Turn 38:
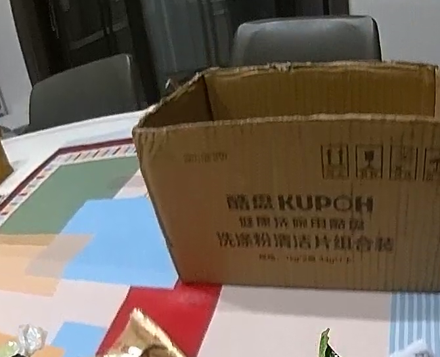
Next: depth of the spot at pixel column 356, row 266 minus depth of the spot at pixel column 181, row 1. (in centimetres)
My estimate is -133.3 cm.
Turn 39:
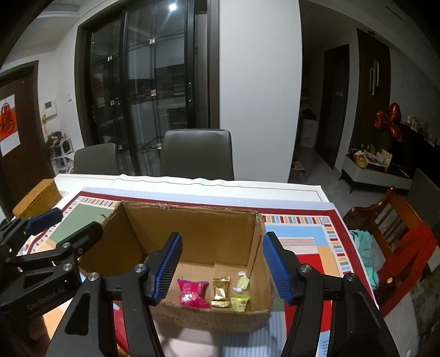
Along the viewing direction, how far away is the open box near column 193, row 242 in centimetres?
Roughly 28.2 cm from the viewpoint.
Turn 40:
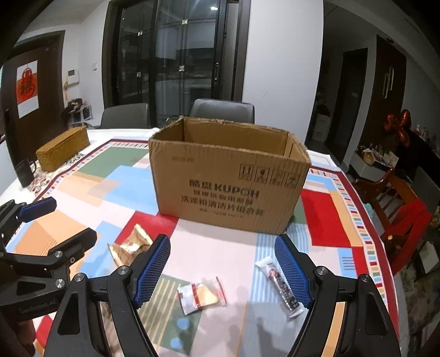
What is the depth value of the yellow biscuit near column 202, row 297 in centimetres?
Looks like 18.8 cm.
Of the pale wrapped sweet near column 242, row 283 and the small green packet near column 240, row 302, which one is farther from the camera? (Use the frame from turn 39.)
My answer is the pale wrapped sweet.
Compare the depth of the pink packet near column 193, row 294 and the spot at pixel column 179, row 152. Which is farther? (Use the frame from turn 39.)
The spot at pixel column 179, row 152, it's more distant.
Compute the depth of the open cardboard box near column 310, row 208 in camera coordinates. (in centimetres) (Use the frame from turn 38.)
Its depth is about 27.0 cm.
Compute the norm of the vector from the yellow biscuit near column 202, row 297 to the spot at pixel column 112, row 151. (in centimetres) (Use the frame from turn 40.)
Around 59.7 cm.
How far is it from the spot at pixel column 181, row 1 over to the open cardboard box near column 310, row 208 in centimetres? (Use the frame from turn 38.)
Roughly 157.5 cm in a straight line.
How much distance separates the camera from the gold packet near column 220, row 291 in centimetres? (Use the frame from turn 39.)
It's about 25.5 cm away.
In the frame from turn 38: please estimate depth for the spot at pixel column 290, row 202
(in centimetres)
Looks like 27.3 cm.
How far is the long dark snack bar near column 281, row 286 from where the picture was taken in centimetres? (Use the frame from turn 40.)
The depth is 19.8 cm.
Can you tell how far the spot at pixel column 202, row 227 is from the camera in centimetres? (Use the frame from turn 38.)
That's 31.3 cm.
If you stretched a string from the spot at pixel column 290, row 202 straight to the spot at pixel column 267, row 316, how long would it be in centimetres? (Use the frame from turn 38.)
approx 9.9 cm
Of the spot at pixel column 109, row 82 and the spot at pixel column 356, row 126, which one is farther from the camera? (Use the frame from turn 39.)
The spot at pixel column 356, row 126 is further away.
